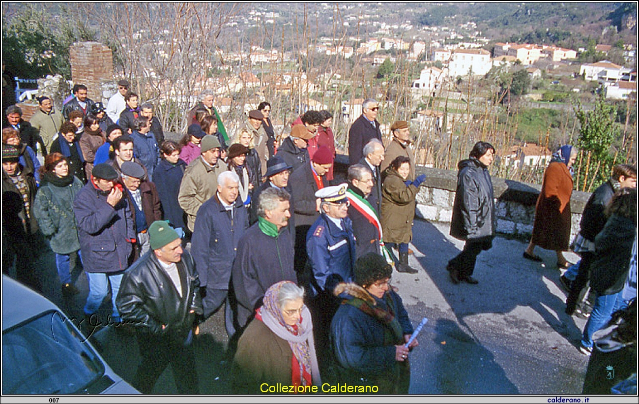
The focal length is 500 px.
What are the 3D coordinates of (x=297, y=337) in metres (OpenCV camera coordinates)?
(-0.13, 0.78, 2.93)

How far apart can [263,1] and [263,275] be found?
5471mm

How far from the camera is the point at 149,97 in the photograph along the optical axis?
12516 mm

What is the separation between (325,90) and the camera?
32.0 feet

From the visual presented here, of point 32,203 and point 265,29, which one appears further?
point 265,29

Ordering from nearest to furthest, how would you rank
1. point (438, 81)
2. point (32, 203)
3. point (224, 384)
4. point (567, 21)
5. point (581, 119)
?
point (224, 384) → point (32, 203) → point (438, 81) → point (581, 119) → point (567, 21)

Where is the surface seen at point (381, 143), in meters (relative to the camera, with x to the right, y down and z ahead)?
(0.67, -0.63, 5.49)

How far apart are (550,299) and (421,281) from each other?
1332 millimetres

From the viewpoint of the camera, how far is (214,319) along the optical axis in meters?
4.84

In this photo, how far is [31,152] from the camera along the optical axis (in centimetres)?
660

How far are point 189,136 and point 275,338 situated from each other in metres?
3.99

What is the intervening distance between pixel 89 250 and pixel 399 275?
3282 mm

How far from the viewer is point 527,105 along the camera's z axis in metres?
13.4

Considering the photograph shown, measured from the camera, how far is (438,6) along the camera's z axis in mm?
14922

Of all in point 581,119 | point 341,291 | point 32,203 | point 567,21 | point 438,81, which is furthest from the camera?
point 567,21

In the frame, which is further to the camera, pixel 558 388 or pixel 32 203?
pixel 32 203

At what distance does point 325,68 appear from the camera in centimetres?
980

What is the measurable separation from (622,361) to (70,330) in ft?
11.6

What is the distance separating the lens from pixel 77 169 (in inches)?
260

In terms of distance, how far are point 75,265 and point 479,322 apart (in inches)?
167

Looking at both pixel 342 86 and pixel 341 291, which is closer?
pixel 341 291

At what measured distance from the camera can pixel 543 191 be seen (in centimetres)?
579

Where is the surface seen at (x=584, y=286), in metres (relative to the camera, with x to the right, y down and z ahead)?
(2.49, 0.79, 4.75)
